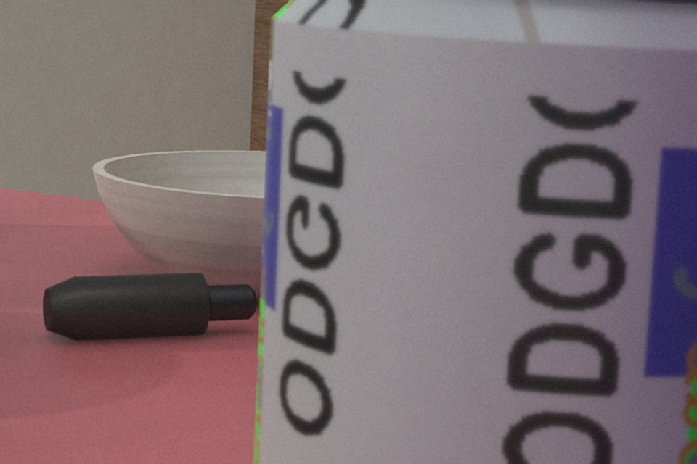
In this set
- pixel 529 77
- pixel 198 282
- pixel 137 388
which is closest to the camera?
pixel 529 77

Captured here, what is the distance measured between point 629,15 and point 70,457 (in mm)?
163

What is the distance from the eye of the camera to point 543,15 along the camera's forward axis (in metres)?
0.19

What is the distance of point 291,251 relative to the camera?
0.713ft

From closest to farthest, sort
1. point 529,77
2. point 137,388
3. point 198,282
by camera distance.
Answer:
point 529,77
point 137,388
point 198,282

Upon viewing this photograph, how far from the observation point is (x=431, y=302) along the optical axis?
0.656 feet

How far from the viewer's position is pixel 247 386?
14.62 inches

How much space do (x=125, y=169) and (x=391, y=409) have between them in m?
0.30

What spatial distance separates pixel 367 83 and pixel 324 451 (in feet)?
0.16

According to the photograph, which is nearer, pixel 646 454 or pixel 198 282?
pixel 646 454

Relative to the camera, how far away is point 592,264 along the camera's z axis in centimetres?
19.4

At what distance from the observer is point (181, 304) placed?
0.41 metres

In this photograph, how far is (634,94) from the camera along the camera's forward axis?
19.1cm

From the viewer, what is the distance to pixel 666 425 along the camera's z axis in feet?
0.65

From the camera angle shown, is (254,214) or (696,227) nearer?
(696,227)

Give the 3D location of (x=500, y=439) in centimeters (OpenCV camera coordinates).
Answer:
(1.8, 2.5, 19.9)

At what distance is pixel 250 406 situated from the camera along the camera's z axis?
13.97 inches

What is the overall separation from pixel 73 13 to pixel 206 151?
11.645ft

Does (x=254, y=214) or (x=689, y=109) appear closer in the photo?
(x=689, y=109)

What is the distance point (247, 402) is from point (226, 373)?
1.01 inches

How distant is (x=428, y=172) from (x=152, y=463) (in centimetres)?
13.3

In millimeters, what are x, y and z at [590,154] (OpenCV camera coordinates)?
(28, -9, 192)

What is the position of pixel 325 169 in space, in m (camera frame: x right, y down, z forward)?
(-0.003, -0.008, 0.209)
